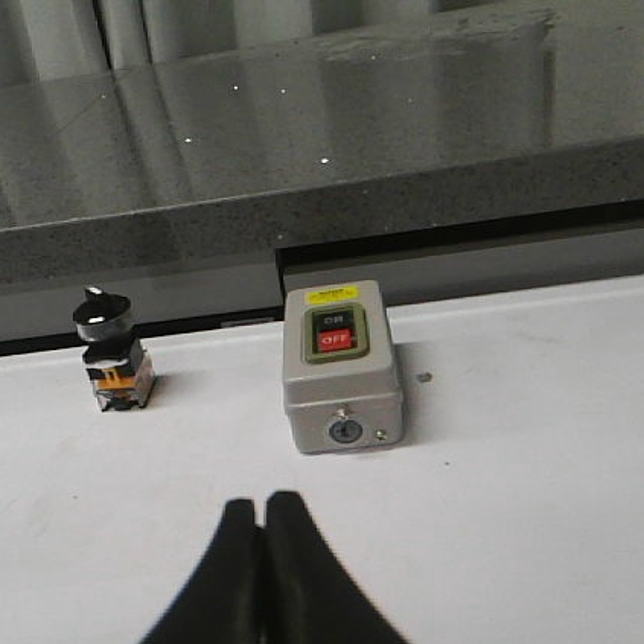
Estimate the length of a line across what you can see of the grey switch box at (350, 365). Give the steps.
Real size ≈ 5.6 cm
Edges: (283, 375), (395, 360)
Size in pixels = √((395 − 283)² + (375 − 360)²) = 113 px
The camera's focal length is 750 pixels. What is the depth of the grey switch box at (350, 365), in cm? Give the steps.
Distance = focal length × real size ÷ size in pixels = 750 × 5.6 ÷ 113 = 37.2 cm
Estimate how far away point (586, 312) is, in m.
0.465
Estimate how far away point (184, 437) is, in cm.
42.9
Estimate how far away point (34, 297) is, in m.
0.530
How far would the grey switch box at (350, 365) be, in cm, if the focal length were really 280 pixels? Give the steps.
Distance = focal length × real size ÷ size in pixels = 280 × 5.6 ÷ 113 = 13.9 cm
